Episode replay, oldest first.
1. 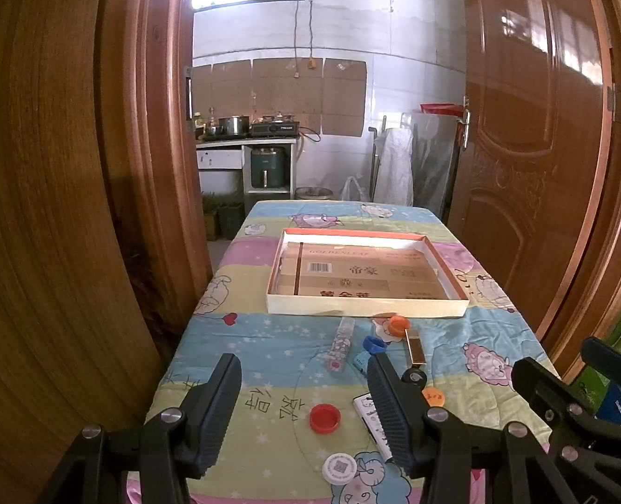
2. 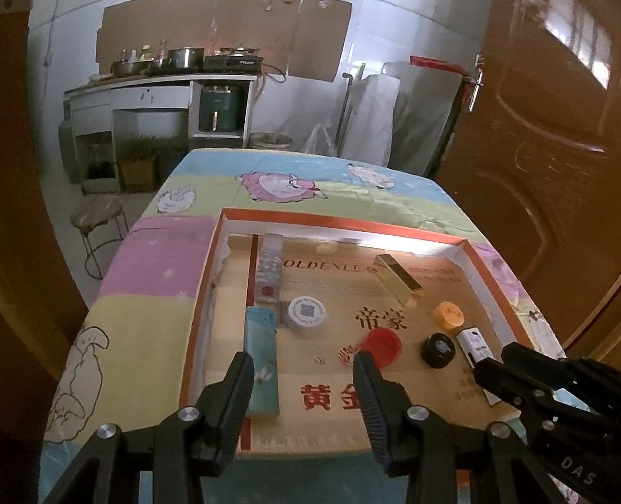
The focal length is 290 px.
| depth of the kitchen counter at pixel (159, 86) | 1198 mm |
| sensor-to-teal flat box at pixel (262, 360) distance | 174 mm |
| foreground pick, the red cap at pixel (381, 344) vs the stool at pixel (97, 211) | the red cap |
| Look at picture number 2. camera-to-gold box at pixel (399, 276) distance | 257 mm |
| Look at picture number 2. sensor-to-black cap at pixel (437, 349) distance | 206 mm |
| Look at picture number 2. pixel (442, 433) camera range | 61 mm |
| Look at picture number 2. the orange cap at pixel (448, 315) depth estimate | 239 mm |
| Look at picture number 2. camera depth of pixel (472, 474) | 56 mm |
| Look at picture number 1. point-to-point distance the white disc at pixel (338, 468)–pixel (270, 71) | 2427 mm |
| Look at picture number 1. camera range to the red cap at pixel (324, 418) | 242 mm |
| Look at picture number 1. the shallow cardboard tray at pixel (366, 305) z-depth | 381 mm |
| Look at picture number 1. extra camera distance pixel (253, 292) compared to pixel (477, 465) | 377 mm |
